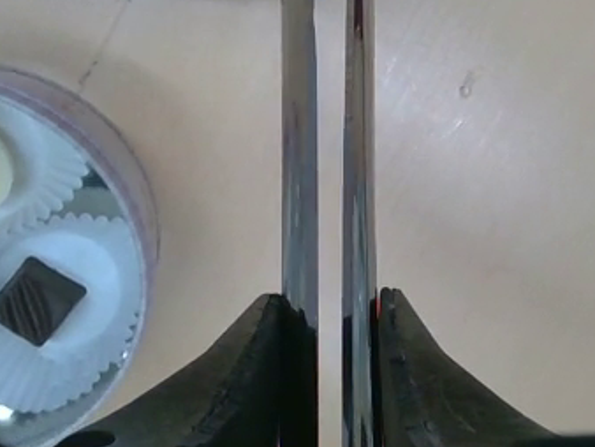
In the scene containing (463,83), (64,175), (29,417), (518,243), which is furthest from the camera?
(518,243)

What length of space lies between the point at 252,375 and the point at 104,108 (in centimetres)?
20.7

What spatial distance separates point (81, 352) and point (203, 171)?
0.086 metres

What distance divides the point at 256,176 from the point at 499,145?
0.110 m

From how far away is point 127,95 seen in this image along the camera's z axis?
11.14 inches

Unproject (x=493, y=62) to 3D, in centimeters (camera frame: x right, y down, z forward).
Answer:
(8.6, -7.1, 29.9)

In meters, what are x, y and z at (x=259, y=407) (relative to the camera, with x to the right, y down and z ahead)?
(-0.006, 0.028, 0.109)

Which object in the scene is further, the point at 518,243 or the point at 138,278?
the point at 518,243

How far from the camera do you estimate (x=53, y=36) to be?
27.4cm

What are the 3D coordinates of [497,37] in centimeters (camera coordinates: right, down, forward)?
(8.7, -8.1, 29.6)

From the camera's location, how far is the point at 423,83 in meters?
0.297

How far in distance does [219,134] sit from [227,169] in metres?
0.015

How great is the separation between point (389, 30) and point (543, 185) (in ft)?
0.337

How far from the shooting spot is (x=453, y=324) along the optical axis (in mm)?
328

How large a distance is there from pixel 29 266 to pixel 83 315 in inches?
1.10

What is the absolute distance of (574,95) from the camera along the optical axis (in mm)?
308

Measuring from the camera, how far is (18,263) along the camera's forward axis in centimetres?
27.2

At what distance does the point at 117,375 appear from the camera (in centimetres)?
24.9

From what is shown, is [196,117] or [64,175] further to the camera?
[196,117]

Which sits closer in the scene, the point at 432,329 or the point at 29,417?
the point at 29,417

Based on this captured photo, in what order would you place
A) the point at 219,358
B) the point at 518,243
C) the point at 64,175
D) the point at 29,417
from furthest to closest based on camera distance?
the point at 518,243 → the point at 29,417 → the point at 64,175 → the point at 219,358

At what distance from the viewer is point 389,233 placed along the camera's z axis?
1.024ft

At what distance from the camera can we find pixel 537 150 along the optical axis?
31.2 centimetres
